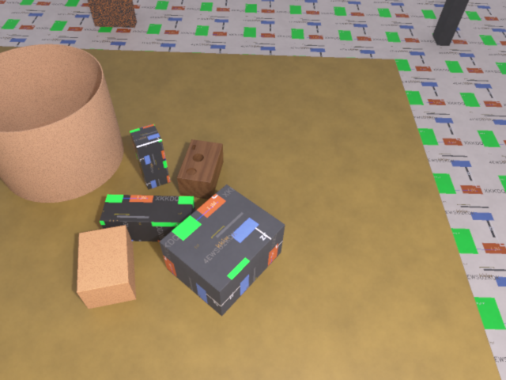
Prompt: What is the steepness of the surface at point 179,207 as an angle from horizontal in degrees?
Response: 0 degrees.

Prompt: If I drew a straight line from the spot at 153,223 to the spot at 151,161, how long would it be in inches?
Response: 5.1 in.

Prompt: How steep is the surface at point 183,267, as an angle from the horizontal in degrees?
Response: 90 degrees.

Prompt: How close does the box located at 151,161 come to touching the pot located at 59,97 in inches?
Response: 2.0 in.

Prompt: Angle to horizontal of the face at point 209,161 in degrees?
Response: 0 degrees.

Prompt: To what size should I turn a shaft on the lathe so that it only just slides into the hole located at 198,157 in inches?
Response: 0.9 in.

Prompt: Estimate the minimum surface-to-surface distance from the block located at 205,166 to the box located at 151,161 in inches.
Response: 1.1 in.

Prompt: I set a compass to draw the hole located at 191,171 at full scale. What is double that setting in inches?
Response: 0.8 in.

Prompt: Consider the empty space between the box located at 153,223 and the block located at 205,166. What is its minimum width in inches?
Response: 1.7 in.

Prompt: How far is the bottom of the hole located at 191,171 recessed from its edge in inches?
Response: 0.2 in.

